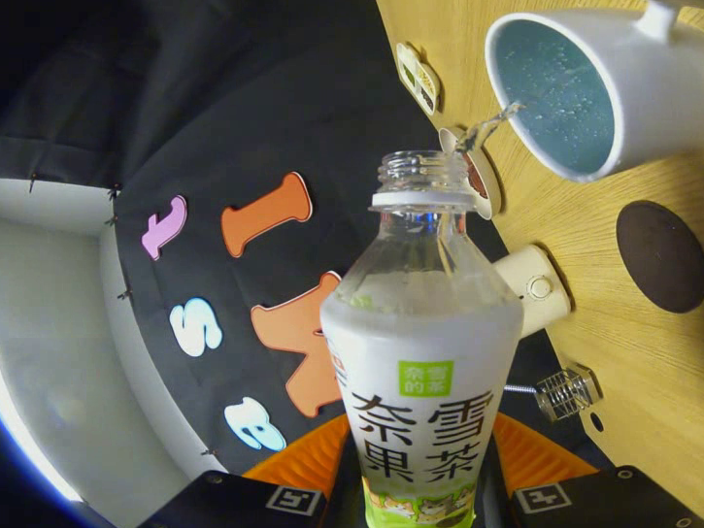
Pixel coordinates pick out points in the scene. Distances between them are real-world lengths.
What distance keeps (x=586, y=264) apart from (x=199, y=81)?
1.55 meters

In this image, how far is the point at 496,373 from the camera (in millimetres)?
75

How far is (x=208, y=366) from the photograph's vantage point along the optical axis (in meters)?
0.93

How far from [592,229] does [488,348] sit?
0.820 ft

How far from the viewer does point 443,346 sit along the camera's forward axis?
6.8 centimetres

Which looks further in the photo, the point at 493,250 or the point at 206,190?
the point at 206,190

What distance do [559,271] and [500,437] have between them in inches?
13.14

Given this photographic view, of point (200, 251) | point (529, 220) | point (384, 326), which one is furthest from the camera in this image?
point (200, 251)

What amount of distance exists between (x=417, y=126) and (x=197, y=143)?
787 millimetres

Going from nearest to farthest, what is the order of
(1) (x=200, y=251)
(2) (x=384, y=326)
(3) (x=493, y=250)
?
(2) (x=384, y=326)
(3) (x=493, y=250)
(1) (x=200, y=251)

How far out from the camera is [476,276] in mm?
79

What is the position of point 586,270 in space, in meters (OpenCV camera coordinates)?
(0.246, 0.005, 0.271)

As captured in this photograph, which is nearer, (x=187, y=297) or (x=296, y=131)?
(x=296, y=131)

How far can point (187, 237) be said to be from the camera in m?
0.96

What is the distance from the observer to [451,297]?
0.242 feet

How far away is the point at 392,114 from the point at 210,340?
905 mm

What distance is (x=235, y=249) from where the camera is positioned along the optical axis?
863 mm

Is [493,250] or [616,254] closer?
[616,254]

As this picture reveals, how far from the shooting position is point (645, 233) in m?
0.15

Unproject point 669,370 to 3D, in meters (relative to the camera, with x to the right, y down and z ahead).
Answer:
(0.261, 0.103, 0.151)

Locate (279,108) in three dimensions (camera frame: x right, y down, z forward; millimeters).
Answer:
(-250, -542, 854)

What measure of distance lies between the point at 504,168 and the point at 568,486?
16.36 inches

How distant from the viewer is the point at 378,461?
0.291 feet
